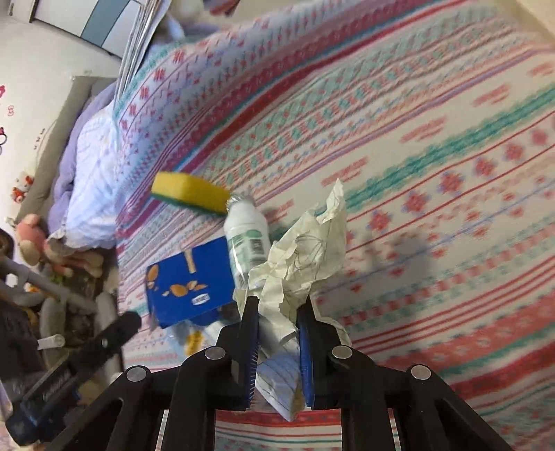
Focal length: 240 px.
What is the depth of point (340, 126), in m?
0.18
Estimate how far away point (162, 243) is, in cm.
31.8
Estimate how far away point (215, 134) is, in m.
0.26
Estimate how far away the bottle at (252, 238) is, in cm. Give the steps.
Real size ≈ 2.8 cm
Edge pixels: (227, 243), (268, 235)
Apparent size = sqrt((268 - 227)^2 + (243 - 235)^2) = 42 px
Distance from the camera = focal length * real size / apparent size = 240 * 2.8 / 42 = 16.0 cm
